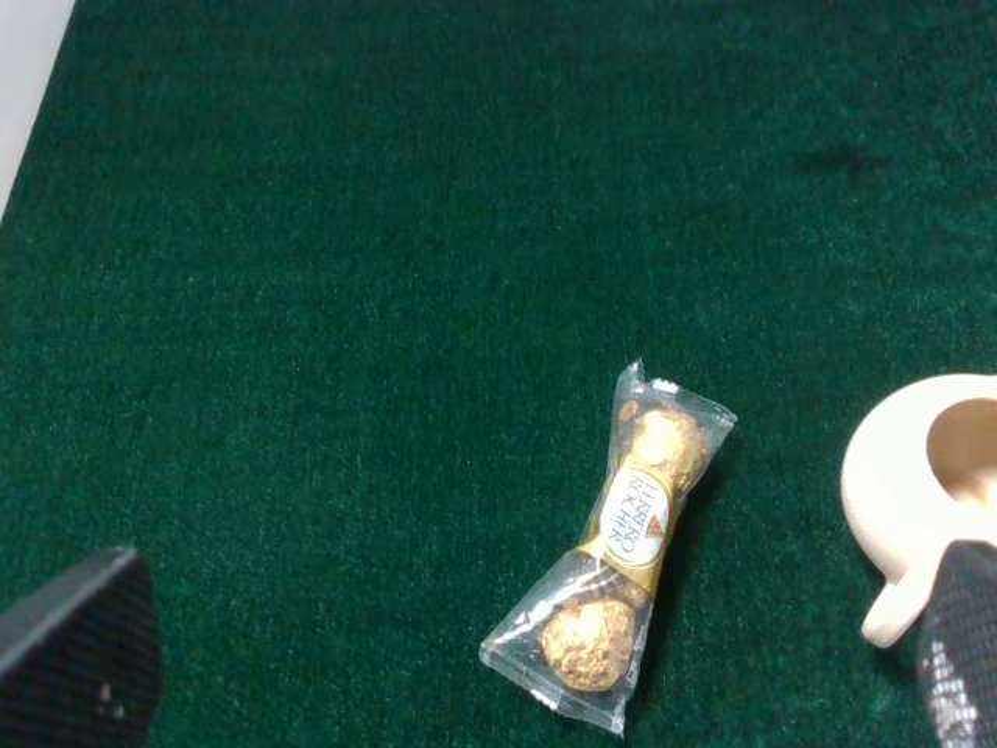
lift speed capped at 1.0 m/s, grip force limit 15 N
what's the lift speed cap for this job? The lift speed is capped at 1.0 m/s.
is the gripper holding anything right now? No, the jaws are open with nothing held between them.
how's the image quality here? It's a bit soft and grainy, but lit well enough to make things out.
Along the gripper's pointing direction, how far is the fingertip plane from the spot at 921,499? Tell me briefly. Approx. 0.181 m.
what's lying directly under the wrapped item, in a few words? dark green cloth
